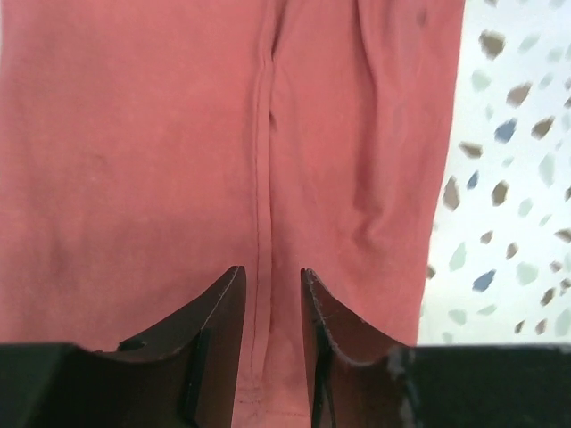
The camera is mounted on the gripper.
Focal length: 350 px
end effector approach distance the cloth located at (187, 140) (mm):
69
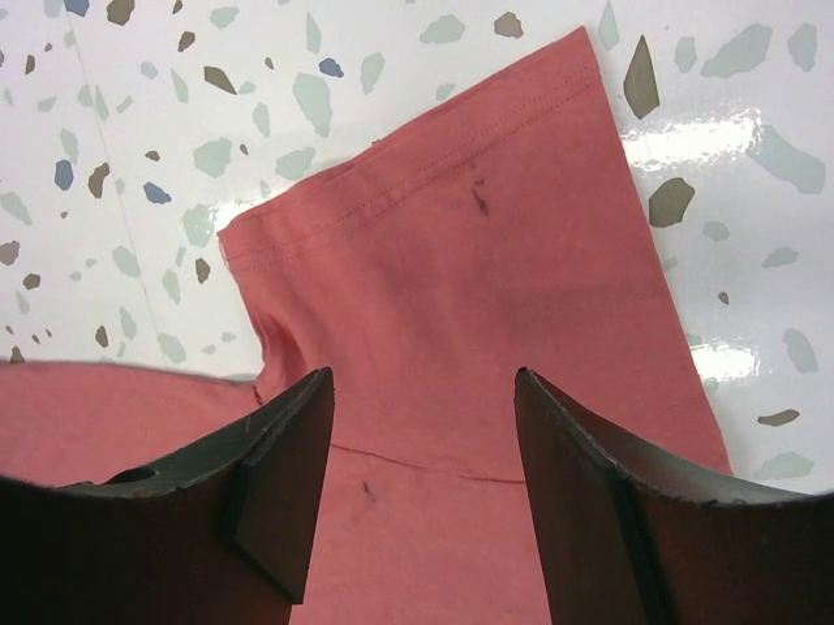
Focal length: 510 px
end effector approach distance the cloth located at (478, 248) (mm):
78
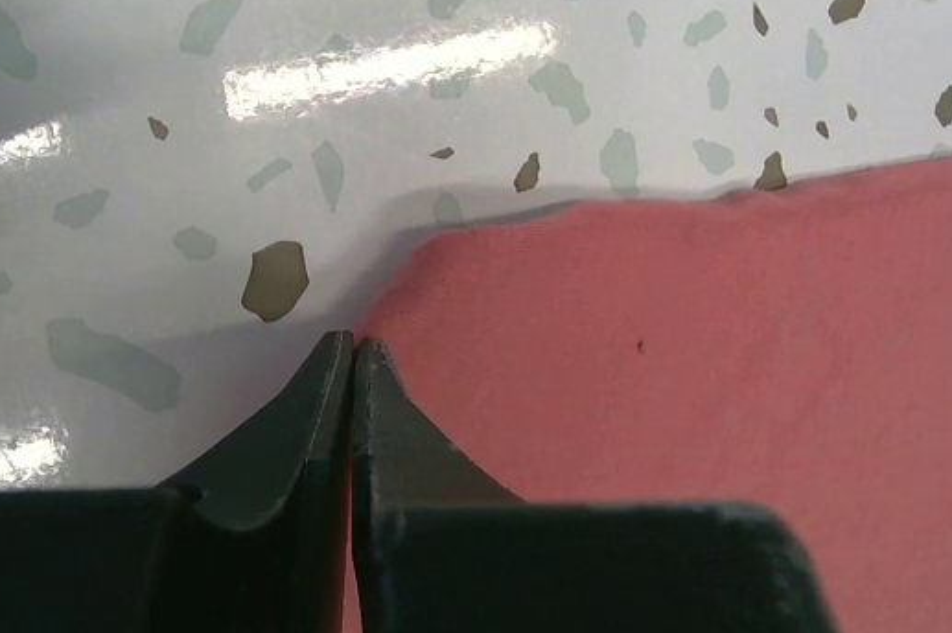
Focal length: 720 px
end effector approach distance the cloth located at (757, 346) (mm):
32
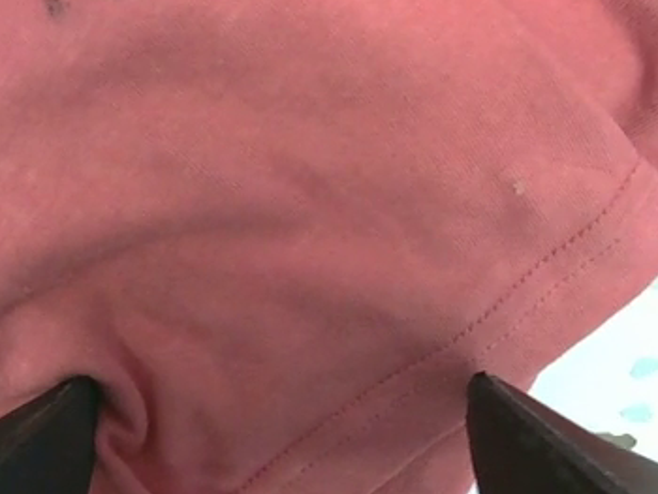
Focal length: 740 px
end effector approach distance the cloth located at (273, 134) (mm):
22
